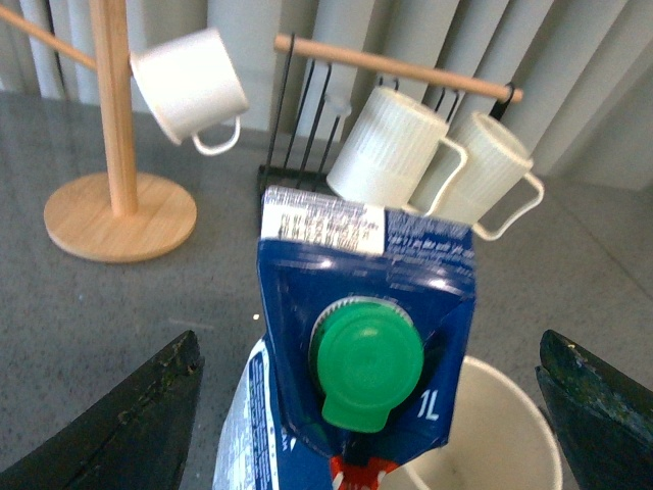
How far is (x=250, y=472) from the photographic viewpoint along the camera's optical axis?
14.8cm

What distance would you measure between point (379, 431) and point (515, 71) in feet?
2.077

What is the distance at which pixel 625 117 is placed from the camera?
0.687 metres

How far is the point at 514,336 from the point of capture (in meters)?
0.395

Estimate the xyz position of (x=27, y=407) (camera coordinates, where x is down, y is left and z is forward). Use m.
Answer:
(0.093, 0.177, 0.239)

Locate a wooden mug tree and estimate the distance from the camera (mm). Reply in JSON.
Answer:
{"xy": [117, 195], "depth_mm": 354}

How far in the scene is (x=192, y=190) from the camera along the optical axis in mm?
441

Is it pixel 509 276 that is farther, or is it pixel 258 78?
pixel 258 78

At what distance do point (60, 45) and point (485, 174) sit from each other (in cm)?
33.7

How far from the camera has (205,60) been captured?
29.1 centimetres

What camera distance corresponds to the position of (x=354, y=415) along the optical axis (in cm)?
9.9

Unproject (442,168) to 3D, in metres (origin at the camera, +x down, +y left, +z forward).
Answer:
(-0.075, -0.105, 0.369)

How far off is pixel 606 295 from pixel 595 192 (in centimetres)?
35.0

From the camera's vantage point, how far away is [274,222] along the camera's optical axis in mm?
110

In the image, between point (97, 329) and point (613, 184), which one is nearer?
point (97, 329)

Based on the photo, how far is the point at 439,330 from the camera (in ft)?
0.354

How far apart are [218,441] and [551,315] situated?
1.182ft

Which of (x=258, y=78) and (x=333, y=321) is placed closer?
(x=333, y=321)
